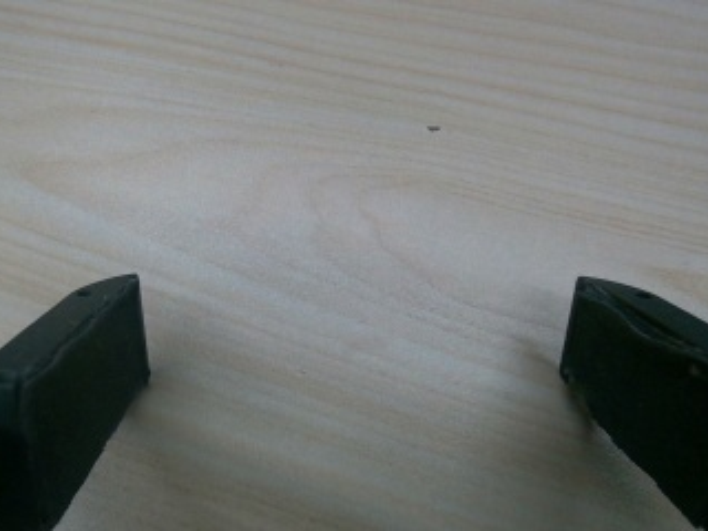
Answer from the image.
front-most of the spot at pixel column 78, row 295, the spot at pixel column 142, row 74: The spot at pixel column 78, row 295
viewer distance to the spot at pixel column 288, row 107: 13.3 centimeters
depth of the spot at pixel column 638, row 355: 7.3 centimeters
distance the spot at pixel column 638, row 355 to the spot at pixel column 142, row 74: 13.9 centimeters
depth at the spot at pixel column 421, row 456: 9.3 centimeters
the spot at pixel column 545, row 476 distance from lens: 9.3 centimeters
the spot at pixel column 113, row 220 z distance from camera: 11.2 centimeters
